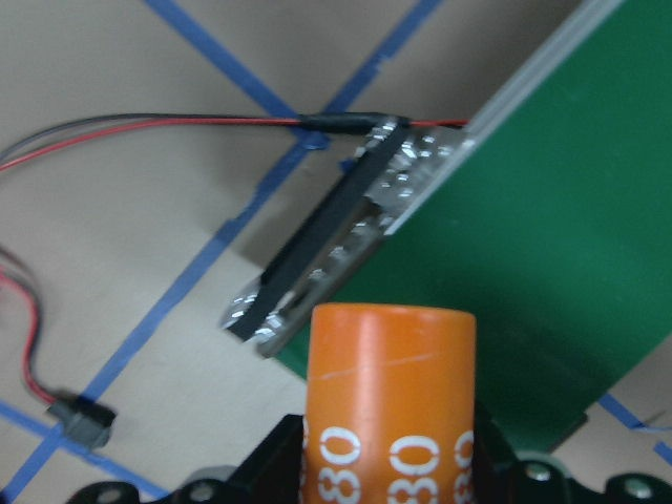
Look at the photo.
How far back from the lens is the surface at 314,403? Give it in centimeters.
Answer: Close to 12.0 cm.
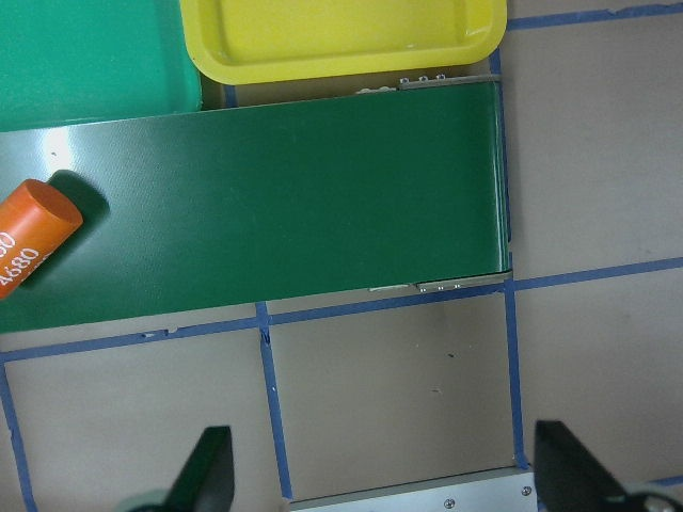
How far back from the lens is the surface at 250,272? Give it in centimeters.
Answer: Close to 38.6 cm.
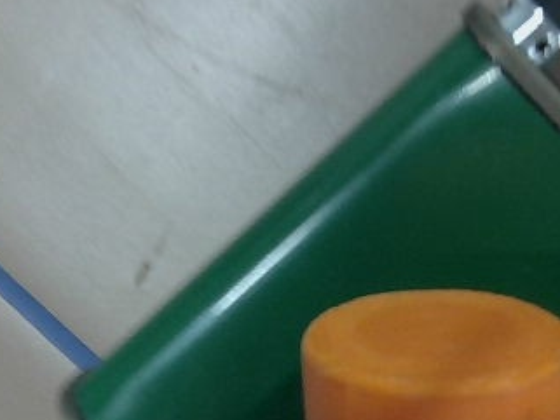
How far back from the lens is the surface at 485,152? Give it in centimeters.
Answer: Close to 17.1 cm.
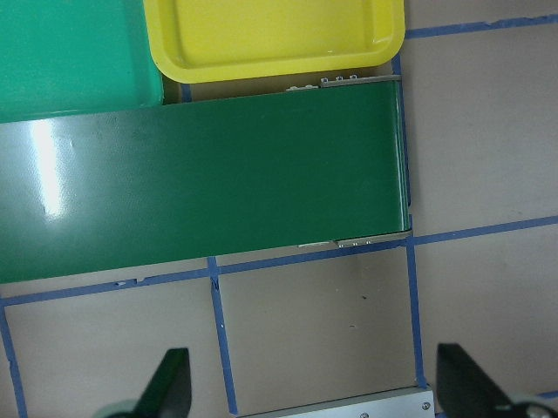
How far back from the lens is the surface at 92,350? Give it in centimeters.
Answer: Close to 47.2 cm.
